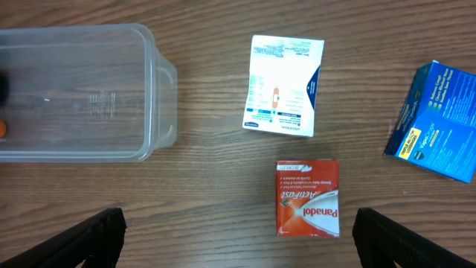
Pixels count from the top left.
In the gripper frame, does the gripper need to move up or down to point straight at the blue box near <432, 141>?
down

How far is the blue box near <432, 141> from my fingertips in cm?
about 26.9 centimetres

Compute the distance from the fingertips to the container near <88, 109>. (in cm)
about 33.1 centimetres

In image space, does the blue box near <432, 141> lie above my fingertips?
yes

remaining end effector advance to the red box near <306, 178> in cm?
about 15.7 centimetres

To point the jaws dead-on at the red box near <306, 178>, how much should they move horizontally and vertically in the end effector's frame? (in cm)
8.0 centimetres to the right, then 9.0 centimetres down

